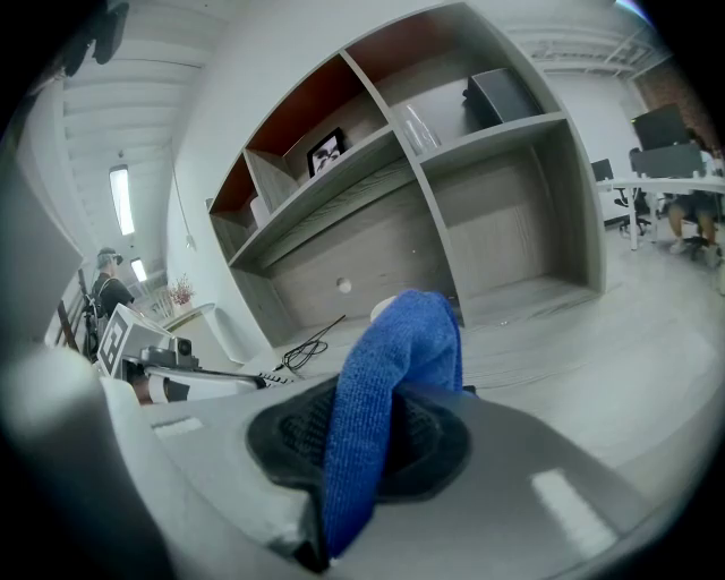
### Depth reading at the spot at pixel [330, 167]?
24.9 cm

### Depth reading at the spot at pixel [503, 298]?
28.3 cm

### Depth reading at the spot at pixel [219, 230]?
48.4 cm

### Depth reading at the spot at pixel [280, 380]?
30.4 cm

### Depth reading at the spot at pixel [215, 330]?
150.2 cm

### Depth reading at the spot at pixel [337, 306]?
54.9 cm

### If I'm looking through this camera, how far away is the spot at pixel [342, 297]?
52.5 cm

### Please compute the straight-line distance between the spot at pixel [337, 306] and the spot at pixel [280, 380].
28.9 cm

